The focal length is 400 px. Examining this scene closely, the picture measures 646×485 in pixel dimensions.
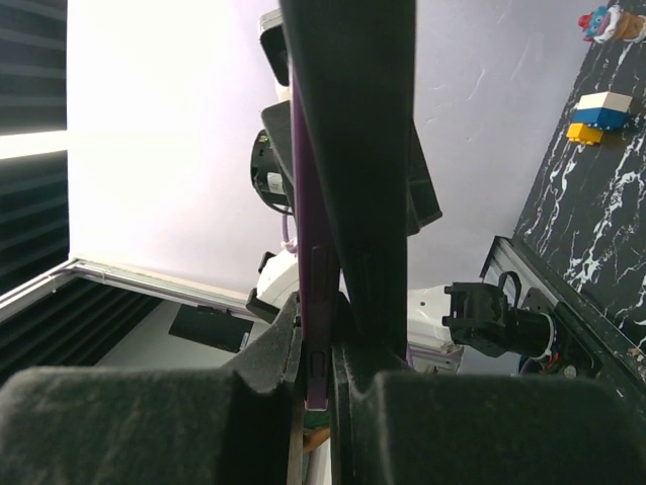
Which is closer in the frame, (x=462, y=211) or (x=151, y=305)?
(x=462, y=211)

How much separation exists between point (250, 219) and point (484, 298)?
1.704 feet

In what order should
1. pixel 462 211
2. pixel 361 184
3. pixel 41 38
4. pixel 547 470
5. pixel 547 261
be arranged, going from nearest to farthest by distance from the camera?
pixel 547 470 < pixel 361 184 < pixel 547 261 < pixel 462 211 < pixel 41 38

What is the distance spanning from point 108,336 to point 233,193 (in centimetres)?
337.9

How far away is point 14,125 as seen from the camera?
2181 mm

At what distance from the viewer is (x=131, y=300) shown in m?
3.80

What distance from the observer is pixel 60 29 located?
7.651 ft

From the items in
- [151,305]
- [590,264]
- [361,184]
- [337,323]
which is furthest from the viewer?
[151,305]

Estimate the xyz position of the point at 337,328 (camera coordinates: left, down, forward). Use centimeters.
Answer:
(-0.4, 2.3, 10.5)

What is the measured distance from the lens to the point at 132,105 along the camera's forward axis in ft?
2.67

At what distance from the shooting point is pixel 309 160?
0.242 feet

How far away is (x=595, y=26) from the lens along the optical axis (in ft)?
1.66

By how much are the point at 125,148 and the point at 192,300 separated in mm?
363

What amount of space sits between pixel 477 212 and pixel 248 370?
792mm

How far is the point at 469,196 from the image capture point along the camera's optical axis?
786 mm

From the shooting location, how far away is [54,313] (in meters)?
2.90

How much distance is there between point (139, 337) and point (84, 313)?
24.90 inches

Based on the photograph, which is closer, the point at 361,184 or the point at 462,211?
the point at 361,184

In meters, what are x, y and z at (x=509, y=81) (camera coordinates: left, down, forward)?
(-0.334, -0.288, 0.707)

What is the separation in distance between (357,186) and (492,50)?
76.3 centimetres

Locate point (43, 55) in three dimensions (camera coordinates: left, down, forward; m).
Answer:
(1.598, -1.069, 2.253)

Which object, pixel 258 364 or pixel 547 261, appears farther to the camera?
pixel 547 261

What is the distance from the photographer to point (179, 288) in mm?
916
